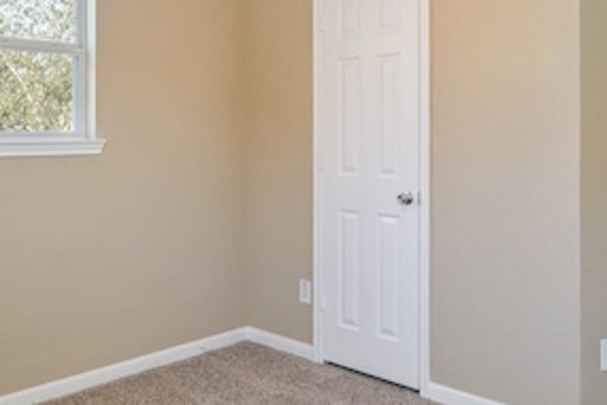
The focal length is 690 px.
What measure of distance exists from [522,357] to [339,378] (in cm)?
99

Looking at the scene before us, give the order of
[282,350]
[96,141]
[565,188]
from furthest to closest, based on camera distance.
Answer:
[282,350], [96,141], [565,188]

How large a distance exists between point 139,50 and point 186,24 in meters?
0.35

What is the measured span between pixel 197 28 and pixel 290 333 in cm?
182

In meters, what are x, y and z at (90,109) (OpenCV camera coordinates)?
(-1.07, -0.47, 3.41)

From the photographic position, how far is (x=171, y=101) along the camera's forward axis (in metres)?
3.74

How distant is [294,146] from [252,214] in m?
0.54

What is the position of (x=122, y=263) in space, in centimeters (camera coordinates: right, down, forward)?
(-94, 30, 359)

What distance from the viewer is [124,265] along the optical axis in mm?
3600

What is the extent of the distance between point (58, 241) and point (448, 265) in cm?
186

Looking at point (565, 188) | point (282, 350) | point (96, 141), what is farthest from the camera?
point (282, 350)

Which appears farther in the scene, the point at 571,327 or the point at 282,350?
the point at 282,350

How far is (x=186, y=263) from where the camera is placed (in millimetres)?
3898

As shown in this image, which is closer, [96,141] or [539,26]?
[539,26]

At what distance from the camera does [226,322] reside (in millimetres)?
4149

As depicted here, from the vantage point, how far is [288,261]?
4.02 m

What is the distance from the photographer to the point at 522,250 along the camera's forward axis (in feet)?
9.92

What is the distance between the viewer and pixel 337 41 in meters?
3.64

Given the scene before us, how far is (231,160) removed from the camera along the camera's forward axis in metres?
4.10

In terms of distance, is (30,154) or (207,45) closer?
(30,154)

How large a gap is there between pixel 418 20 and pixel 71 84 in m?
1.74

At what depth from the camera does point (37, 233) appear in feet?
10.6

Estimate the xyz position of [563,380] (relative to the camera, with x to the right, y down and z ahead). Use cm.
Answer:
(107, 72, 294)
